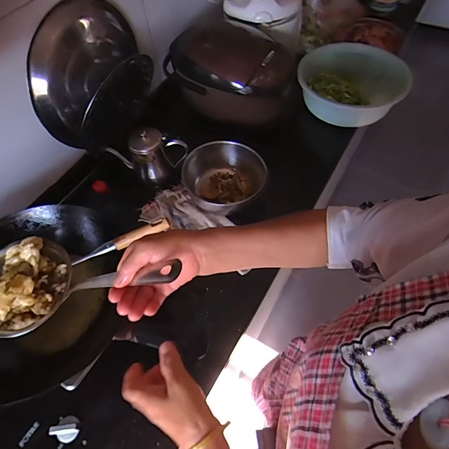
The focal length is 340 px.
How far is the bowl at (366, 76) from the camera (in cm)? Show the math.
Endpoints: (297, 80), (412, 80)
Actual size ≈ 34.0 cm
Apparent size = 412 − 297 = 115 px
Distance from the camera = focal length × actual size ÷ apparent size = 340 × 34.0 ÷ 115 = 100.5 cm
